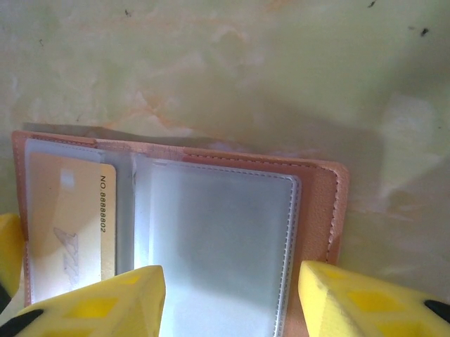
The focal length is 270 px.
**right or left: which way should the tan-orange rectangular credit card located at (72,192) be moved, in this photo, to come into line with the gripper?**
right

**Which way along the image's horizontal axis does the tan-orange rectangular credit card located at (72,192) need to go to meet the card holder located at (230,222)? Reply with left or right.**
right

